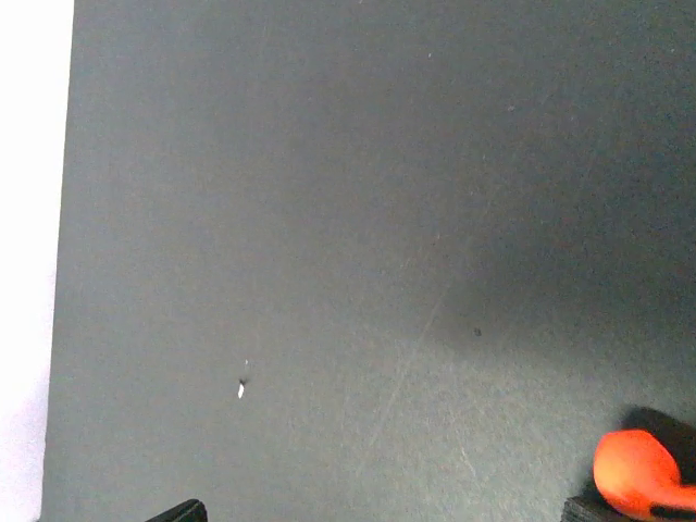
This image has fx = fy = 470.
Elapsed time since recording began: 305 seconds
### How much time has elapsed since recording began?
305 seconds

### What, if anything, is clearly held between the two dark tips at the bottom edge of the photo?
Nothing clearly held

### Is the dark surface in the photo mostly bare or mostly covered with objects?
The dark surface is mostly bare, with just a few specks and faint scratches.

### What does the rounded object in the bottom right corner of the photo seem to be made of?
It seems to be made of smooth plastic or rubber.

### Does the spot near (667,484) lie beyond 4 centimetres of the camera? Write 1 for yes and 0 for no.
1

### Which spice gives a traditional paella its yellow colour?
Saffron

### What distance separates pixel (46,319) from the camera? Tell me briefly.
Estimated at 46.7 centimetres.

